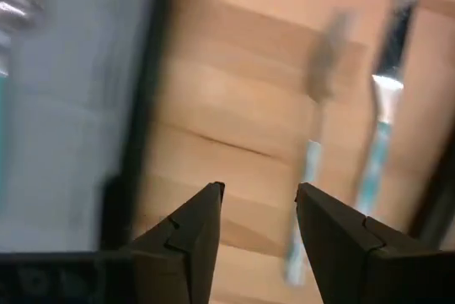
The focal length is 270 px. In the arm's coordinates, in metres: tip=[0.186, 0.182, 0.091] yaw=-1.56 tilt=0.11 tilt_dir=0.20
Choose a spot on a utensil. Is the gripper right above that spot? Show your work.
Utensil: pixel (327, 54)
Spot straight below the gripper: (256, 143)
Offset right in the image: about 0.050 m
Offset up in the image: about 0.063 m
Image right, in the arm's axes = (cos(yaw), sin(yaw)) = (cos(-1.56), sin(-1.56)) = (0.011, -1.000)
Image up, in the arm's axes = (-sin(yaw), cos(yaw)) = (1.000, 0.011)
Move = offset right * image right + offset up * image up = 0.050 * (0.011, -1.000) + 0.063 * (1.000, 0.011) = (0.064, -0.049) m
Target = tip + move = (0.186, 0.182) + (0.064, -0.049) = (0.250, 0.133) m
Length of the move = sqrt(0.064^2 + (-0.049)^2) = 0.081 m
Lined up (within 0.02 m)? 0.081 >= 0.02, so no
